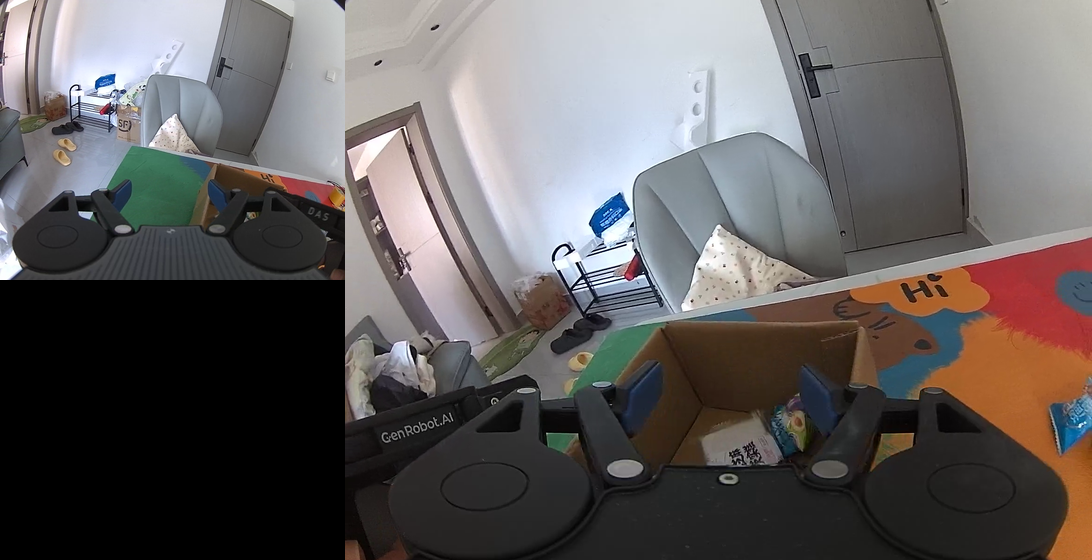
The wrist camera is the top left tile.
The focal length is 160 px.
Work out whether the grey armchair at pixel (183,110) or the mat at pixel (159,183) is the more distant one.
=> The grey armchair
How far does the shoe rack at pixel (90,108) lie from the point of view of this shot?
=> 1.92 metres
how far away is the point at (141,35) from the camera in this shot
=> 1.48 metres
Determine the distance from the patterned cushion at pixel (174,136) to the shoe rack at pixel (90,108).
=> 1.63 metres
